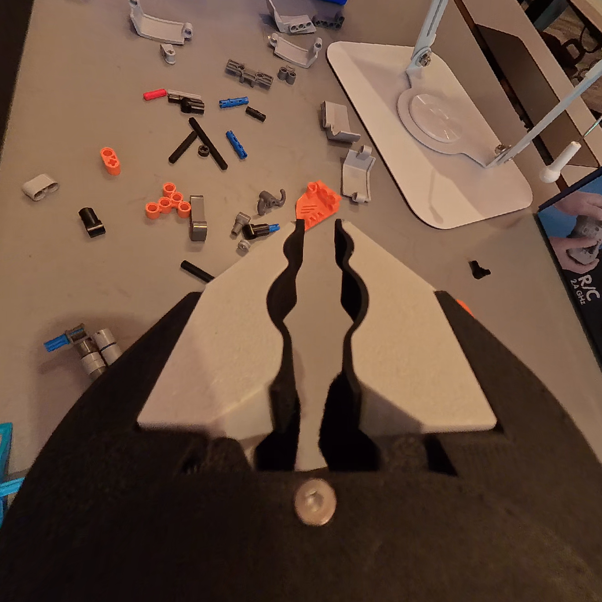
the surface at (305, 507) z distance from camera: 5.5 cm
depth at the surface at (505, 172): 34.1 cm
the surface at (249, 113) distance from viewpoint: 26.4 cm
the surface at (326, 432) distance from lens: 20.8 cm
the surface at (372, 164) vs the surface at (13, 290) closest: The surface at (13, 290)
